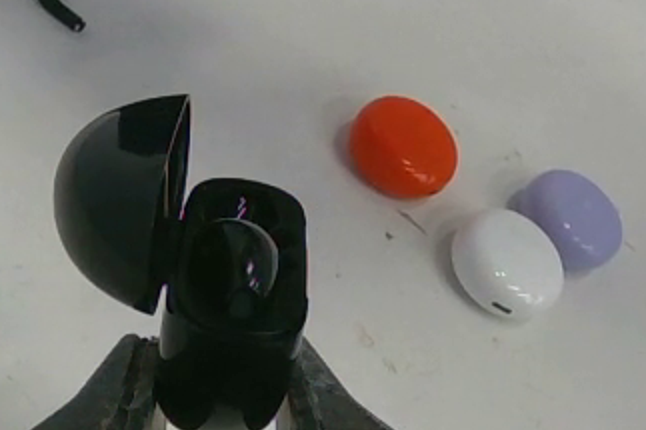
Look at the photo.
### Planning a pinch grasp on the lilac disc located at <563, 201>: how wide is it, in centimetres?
~4.7 centimetres

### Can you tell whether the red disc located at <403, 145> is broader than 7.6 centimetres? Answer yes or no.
No

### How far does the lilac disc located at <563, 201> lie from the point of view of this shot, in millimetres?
~350 millimetres

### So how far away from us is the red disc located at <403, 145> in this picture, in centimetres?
~33.1 centimetres

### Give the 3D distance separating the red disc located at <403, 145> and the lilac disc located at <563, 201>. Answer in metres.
~0.082 metres

